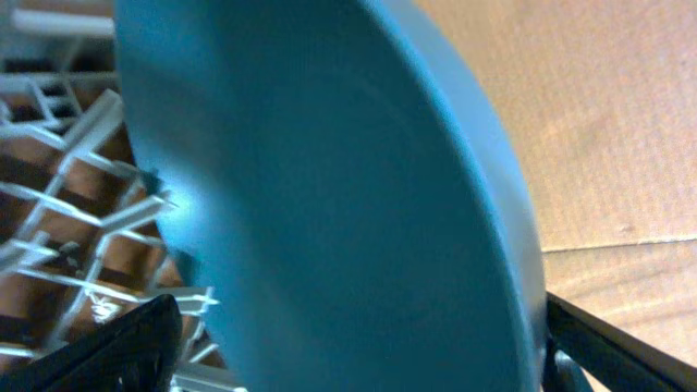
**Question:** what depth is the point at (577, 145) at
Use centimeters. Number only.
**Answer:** 24.3

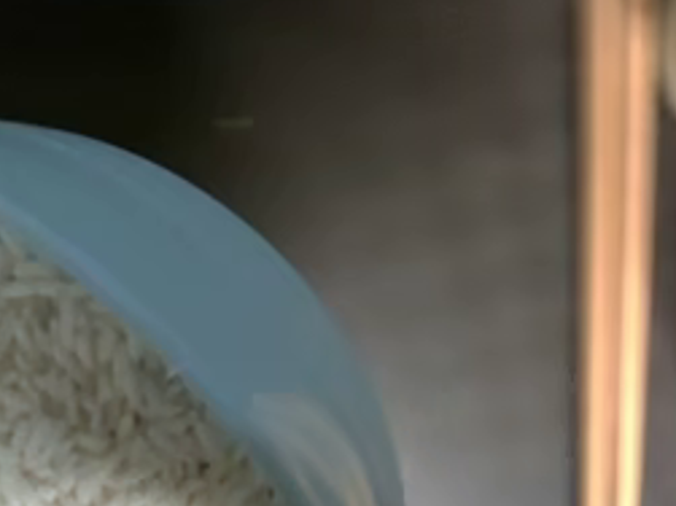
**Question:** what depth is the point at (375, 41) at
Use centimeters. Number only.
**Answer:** 19.5

